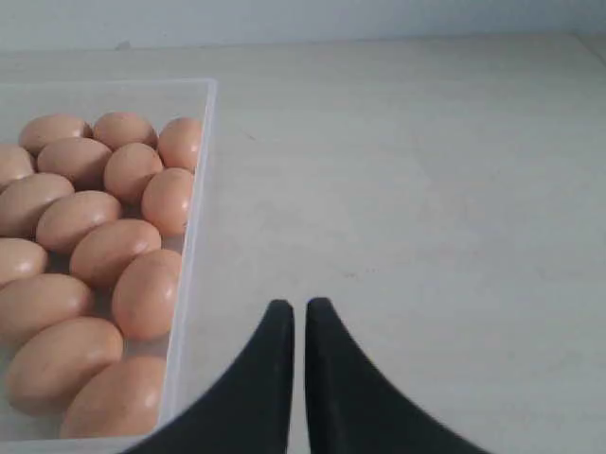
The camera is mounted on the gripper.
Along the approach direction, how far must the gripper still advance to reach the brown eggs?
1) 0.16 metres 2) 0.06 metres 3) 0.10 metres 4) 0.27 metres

1

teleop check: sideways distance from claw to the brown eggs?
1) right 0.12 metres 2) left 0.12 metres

2

